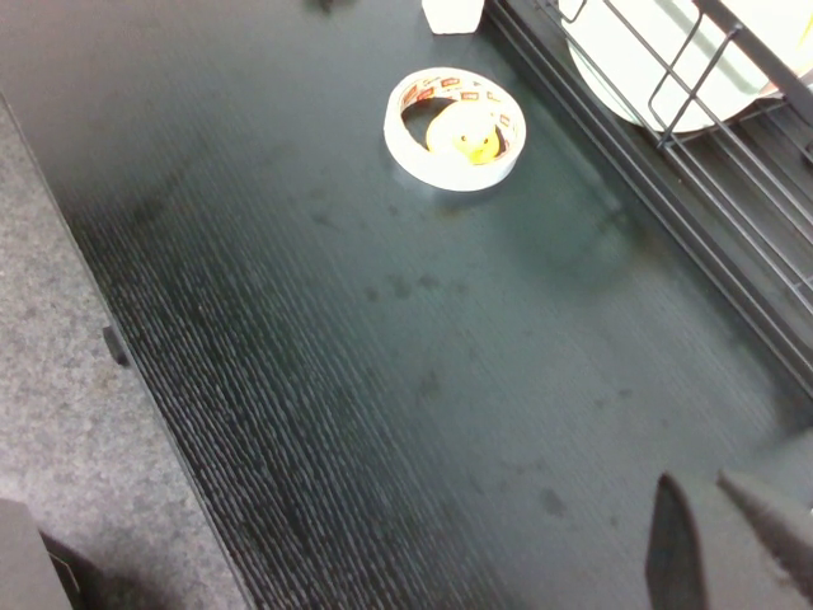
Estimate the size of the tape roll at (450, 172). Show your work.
Physical size ≈ 9.1 cm
Edges: (388, 99), (516, 159)
Size in the image = √((516 - 388)² + (159 - 99)²) = 141 px
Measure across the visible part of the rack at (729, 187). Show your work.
Physical size ≈ 12.3 cm
Edges: (645, 202), (793, 73)
Size in the image = √((793 - 645)² + (202 - 73)²) = 196 px
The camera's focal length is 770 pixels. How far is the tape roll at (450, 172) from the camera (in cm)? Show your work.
Distance = focal length × physical size / size in the image = 770 × 9.1 / 141 = 49.7 cm
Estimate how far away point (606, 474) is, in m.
0.42
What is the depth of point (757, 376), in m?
0.48
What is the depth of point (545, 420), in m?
0.43
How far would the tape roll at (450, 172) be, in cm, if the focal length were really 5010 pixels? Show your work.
Distance = focal length × physical size / size in the image = 5010 × 9.1 / 141 = 323.3 cm
